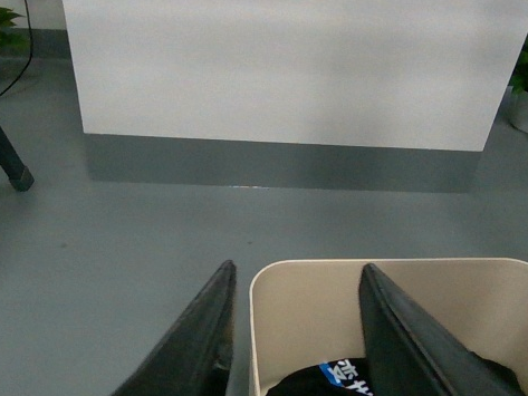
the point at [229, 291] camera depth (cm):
9
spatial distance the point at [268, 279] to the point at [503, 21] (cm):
75
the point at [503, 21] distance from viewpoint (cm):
89
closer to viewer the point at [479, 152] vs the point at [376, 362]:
point at [376, 362]
